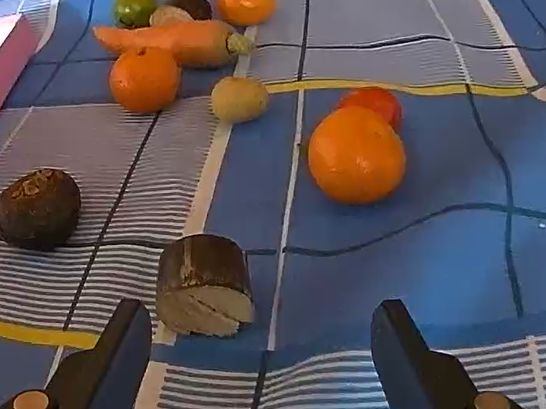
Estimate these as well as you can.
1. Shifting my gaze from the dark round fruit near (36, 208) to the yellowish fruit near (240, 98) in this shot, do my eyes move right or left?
Right.
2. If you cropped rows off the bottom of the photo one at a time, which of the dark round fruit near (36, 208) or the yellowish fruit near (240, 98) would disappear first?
The dark round fruit.
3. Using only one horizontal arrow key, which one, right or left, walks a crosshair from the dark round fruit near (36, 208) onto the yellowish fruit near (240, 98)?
Right.
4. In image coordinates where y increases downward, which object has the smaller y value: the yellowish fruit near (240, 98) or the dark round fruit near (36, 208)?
The yellowish fruit.
